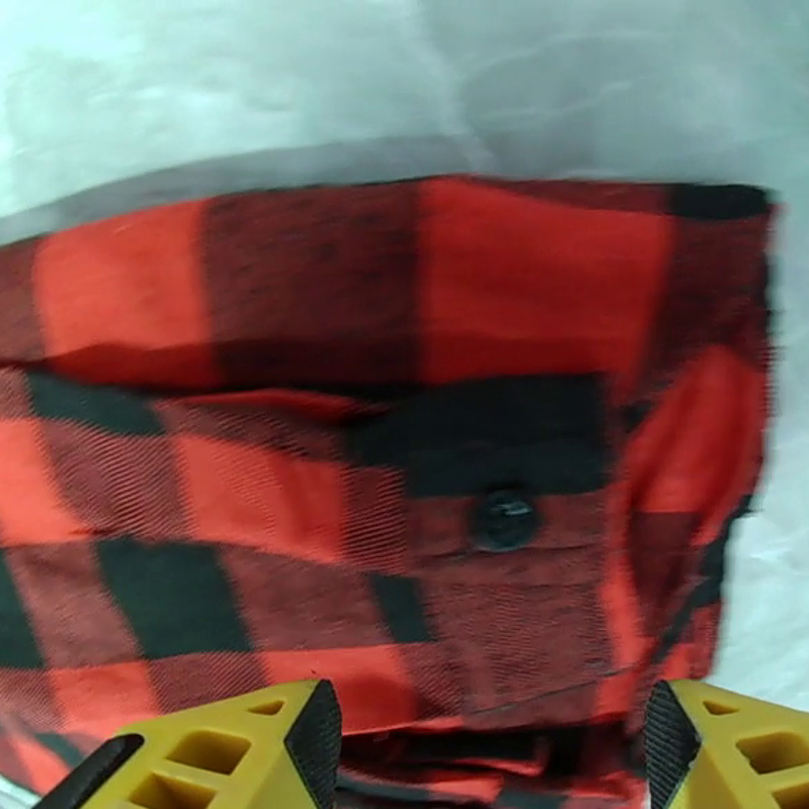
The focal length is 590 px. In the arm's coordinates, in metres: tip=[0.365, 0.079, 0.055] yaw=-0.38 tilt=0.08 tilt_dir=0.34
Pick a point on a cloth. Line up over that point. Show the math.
Cloth: at (418, 442)
Going straight down, the gripper lands at: (494, 609)
Error right in the picture ≈ -0.013 m
Error up in the picture ≈ 0.037 m
Picture right, in the arm's axes = (cos(yaw), sin(yaw)) = (cos(-0.38), sin(-0.38)) = (0.929, -0.371)
Picture up, in the arm's axes = (-sin(yaw), cos(yaw)) = (0.371, 0.929)
Move = error right × picture right + error up × picture up = -0.013 × (0.929, -0.371) + 0.037 × (0.371, 0.929) = (0.002, 0.039) m
New position = tip + move = (0.365, 0.079) + (0.002, 0.039) = (0.367, 0.118) m
Length of the move = √(0.002² + 0.039²) = 0.039 m
Lined up already (within 0.02 m)? 0.039 ≥ 0.02, so no
